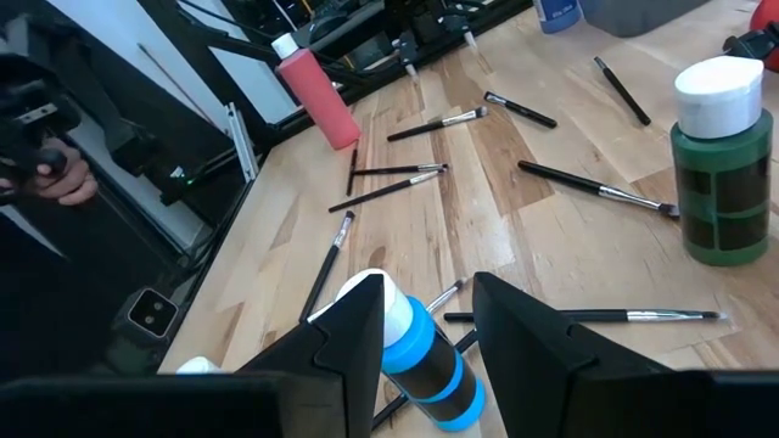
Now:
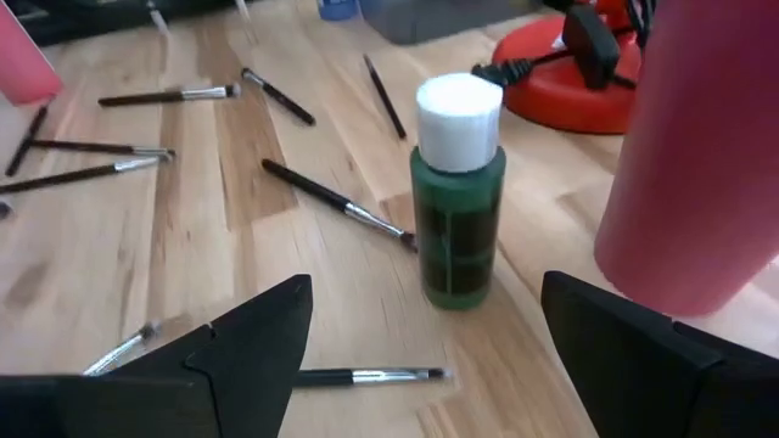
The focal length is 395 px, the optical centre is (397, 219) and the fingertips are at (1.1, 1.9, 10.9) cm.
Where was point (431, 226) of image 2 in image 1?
[693, 188]
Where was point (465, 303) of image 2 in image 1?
[736, 259]
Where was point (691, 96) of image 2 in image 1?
out of view
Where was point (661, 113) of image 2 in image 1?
out of view
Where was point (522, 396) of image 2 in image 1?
out of view
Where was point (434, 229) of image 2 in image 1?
[697, 190]
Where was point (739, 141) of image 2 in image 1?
out of view
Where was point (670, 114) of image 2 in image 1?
out of view
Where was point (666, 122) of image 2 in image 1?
out of view
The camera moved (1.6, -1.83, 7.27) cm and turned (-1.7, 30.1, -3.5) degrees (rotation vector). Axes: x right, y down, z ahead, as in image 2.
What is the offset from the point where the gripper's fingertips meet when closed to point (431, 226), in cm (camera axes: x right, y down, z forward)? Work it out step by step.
In image 1: (693, 188)
Lens distortion: small
With the camera's turn undone = (693, 188) rotated by (1.7, -30.1, 3.5) degrees = (445, 192)
Parallax in y = 192 − 226 = -34 px
Pixels from centre = 192 − 219 = -27 px
Depth = (focal length × move down − pixels from centre × move ahead) ÷ parallax = (395 × (-1.83) − (-27) × 7.27) ÷ (-34) = (-722.85 − (-196.29)) ÷ (-34) = -526.56 ÷ (-34) = 15.5 cm
Right of the camera = (x − centre x) × depth ÷ focal length = (431 − 397) × 15.5 ÷ 395 = 1.3 cm
Down from the camera = (y − centre y) × depth ÷ focal length = (226 − 219) × 15.5 ÷ 395 = 0.3 cm
Offset = (right, down, depth) − fingertips = (1.3, 0.3, 15.5) − (1.1, 1.9, 10.9) = (0.2, -1.6, 4.6) cm
Would closing now pinch that exact spot? no
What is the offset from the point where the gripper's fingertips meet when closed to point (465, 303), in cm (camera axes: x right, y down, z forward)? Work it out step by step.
In image 1: (736, 259)
Lens distortion: small
With the camera's turn undone = (736, 259) rotated by (1.7, -30.1, 3.5) degrees = (468, 250)
Parallax in y = 250 − 303 = -53 px
Pixels from centre = 250 − 219 = 31 px
Depth = (focal length × move down − pixels from centre × move ahead) ÷ parallax = (395 × (-1.83) − 31 × 7.27) ÷ (-53) = (-722.85 − 225.37) ÷ (-53) = -948.22 ÷ (-53) = 17.9 cm
Right of the camera = (x − centre x) × depth ÷ focal length = (465 − 397) × 17.9 ÷ 395 = 3.1 cm
Down from the camera = (y − centre y) × depth ÷ focal length = (303 − 219) × 17.9 ÷ 395 = 3.8 cm
Offset = (right, down, depth) − fingertips = (3.1, 3.8, 17.9) − (1.1, 1.9, 10.9) = (2.0, 1.9, 7.0) cm
Would closing now pinch that exact spot? no
